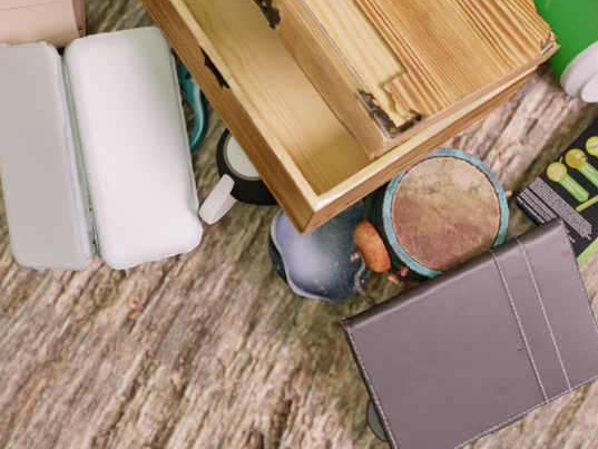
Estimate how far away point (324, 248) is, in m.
0.879
